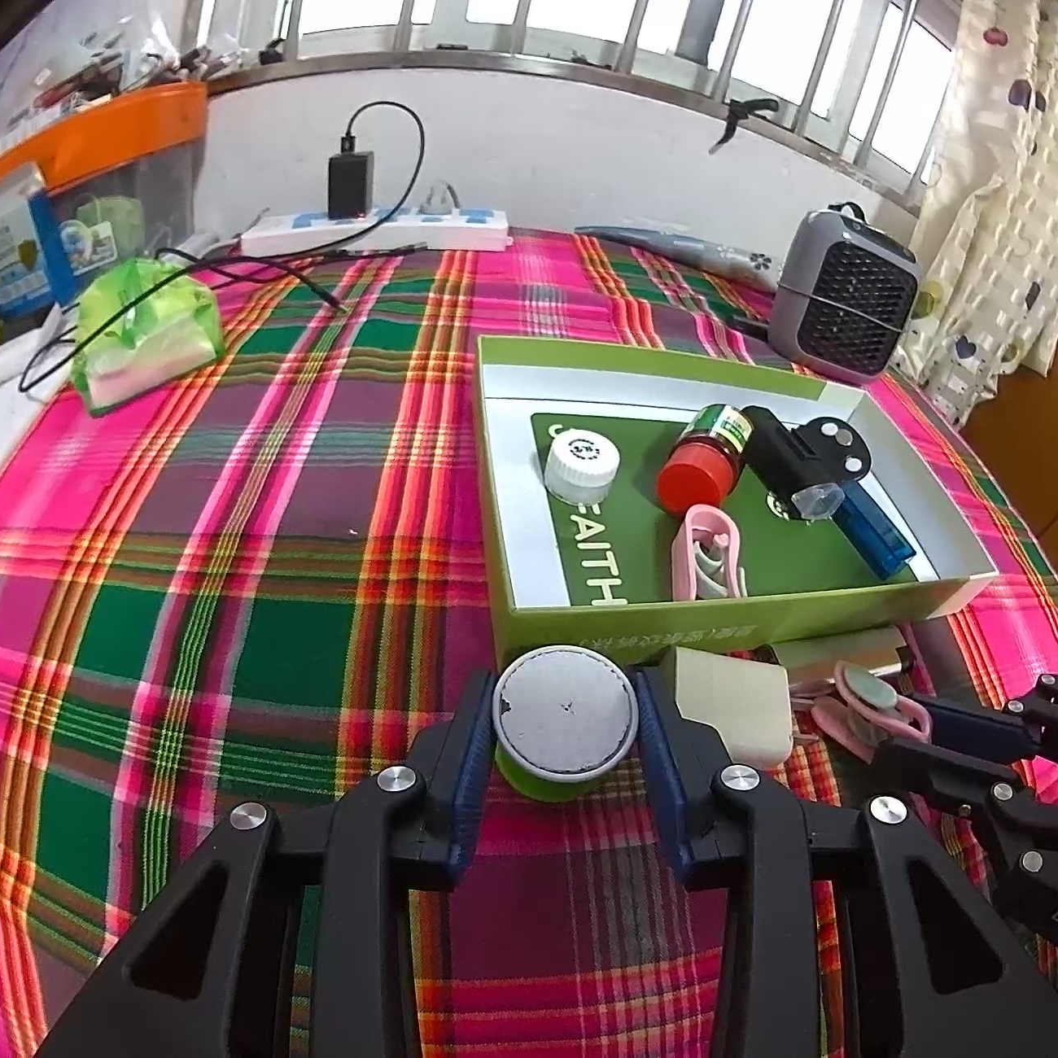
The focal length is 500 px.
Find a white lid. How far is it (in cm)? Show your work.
Position in the image: (583, 461)
Edge pixels: (569, 503), (593, 431)
Size in pixels = sqrt((593 - 569)^2 + (503 - 431)^2) = 76 px
True size: about 3.1 cm
Distance from the camera = focal length * true size / size in pixels = 500 * 3.1 / 76 = 20.4 cm
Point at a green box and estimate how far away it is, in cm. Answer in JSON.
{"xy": [524, 376], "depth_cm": 22.7}
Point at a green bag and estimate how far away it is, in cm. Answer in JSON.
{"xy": [172, 332], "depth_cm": 19.0}
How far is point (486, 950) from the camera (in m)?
0.10
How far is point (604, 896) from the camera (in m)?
0.11
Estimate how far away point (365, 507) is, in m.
0.18
